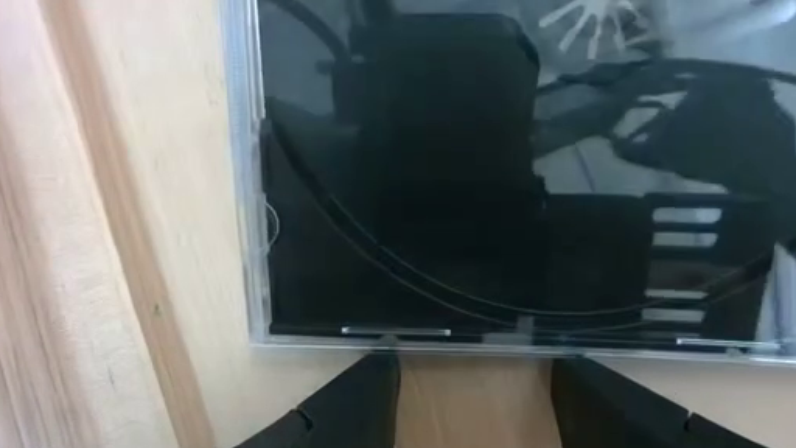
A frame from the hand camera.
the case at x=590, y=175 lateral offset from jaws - right by 2.0 centimeters
